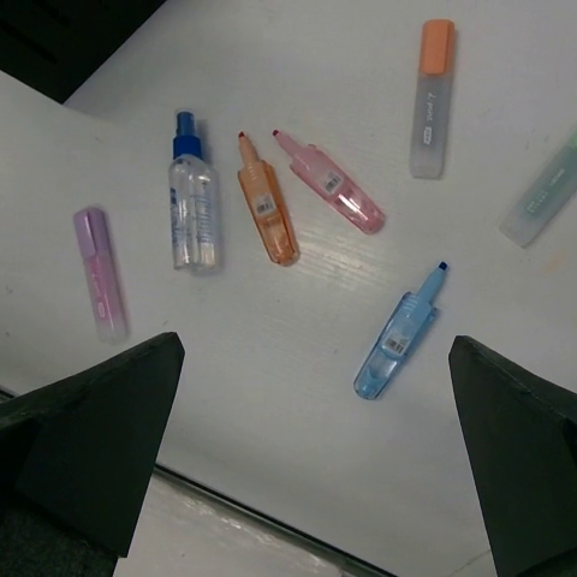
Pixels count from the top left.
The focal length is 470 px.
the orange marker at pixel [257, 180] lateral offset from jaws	left: 2 in
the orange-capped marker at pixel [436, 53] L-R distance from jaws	right: 3 in
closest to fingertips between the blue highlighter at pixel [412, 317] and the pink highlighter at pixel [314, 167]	the blue highlighter
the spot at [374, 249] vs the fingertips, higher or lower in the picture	higher
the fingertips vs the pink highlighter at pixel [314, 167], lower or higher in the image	lower
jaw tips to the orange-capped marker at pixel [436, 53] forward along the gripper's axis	11 in
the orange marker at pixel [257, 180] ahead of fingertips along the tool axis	9 in
